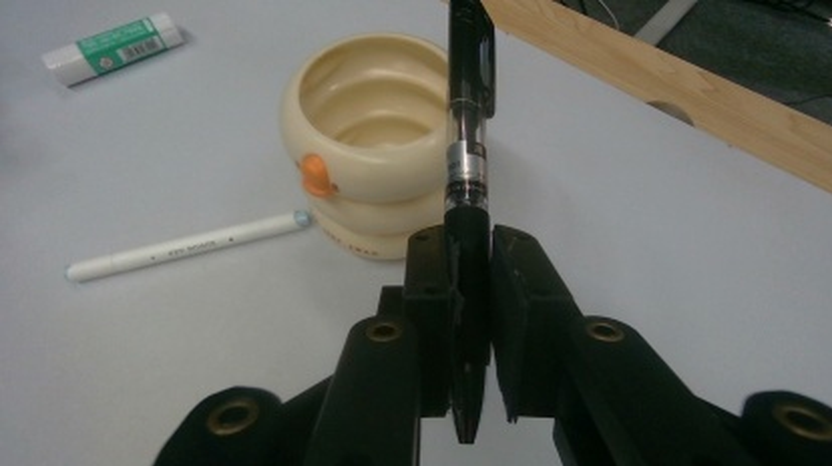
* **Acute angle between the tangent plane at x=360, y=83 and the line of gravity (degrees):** 2°
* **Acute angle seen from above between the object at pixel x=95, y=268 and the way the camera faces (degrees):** 74°
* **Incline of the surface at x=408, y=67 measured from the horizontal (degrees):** 89°
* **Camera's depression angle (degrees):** 61°
